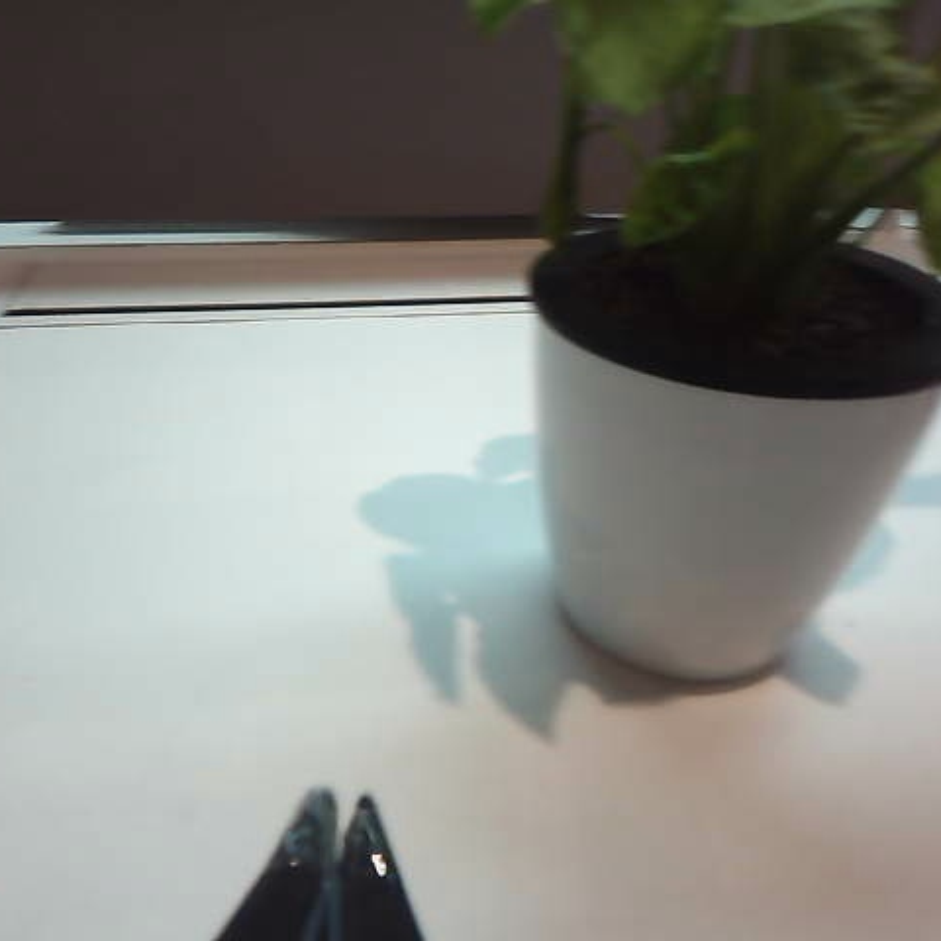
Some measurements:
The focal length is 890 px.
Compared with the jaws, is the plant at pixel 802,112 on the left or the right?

My answer: right.

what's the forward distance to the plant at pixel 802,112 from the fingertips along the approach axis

Around 0.158 m to go.

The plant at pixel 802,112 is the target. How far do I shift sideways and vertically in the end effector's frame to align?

Move the gripper 0.094 m right and 0.052 m up.

